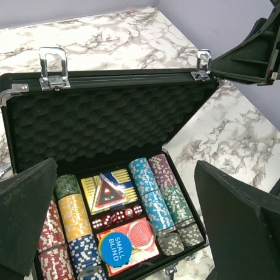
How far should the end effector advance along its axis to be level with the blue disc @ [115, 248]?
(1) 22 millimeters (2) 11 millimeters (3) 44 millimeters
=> (1) 22 millimeters
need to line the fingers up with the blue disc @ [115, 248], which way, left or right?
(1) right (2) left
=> (2) left
